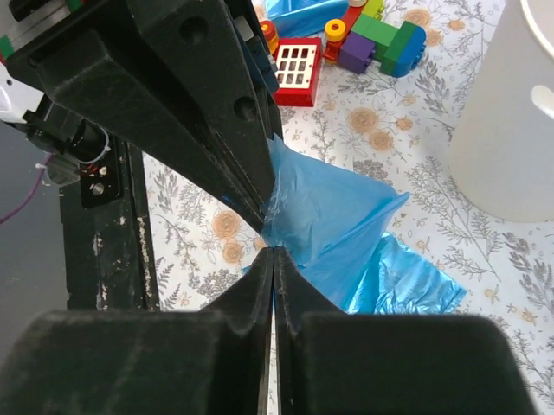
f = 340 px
Operator: Where along the depth axis is pixel (x=5, y=137), counting from the camera?
Robot: 61.5 cm
Operator: Which is the far one, pixel (x=236, y=259) or pixel (x=125, y=206)?
Robot: pixel (x=125, y=206)
Operator: What's the depth to pixel (x=325, y=207)?
Robot: 16.4 cm
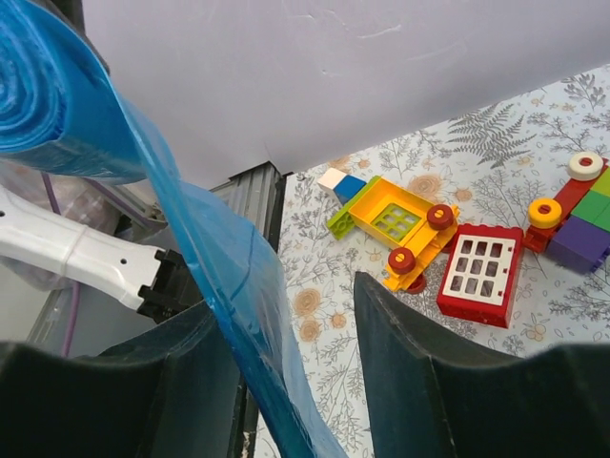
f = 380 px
Operator: Where along the depth axis is pixel (x=343, y=308), counting from the camera?
Robot: 45.6 cm
Operator: Which is the far one, pixel (x=318, y=140) or pixel (x=510, y=83)?
Robot: pixel (x=318, y=140)
Operator: What's the depth to pixel (x=188, y=396)?
Robot: 7.2 cm
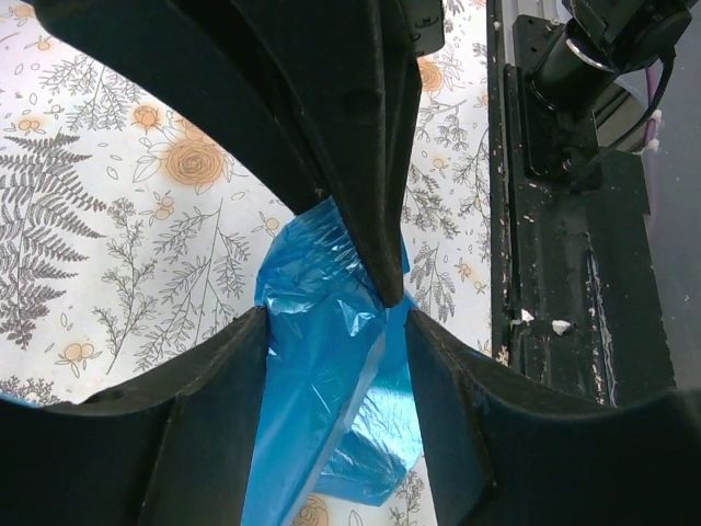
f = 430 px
Operator: Where along the depth axis is pixel (x=251, y=317), counting from the camera?
Robot: 13.2 cm
Operator: Which is the far one, pixel (x=356, y=181) or pixel (x=607, y=438)?
Robot: pixel (x=356, y=181)
Operator: What's the depth to pixel (x=650, y=220)?
Robot: 36.9 cm
